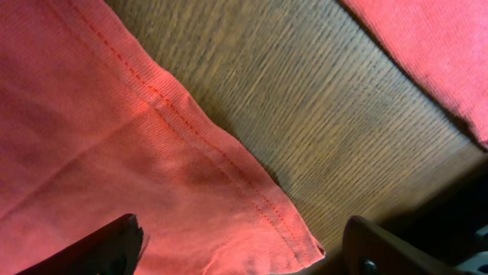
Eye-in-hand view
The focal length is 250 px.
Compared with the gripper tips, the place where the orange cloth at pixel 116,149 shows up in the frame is higher.
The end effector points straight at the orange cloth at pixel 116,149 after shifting 52 mm to the left and 24 mm up.
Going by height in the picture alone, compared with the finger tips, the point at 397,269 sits lower.
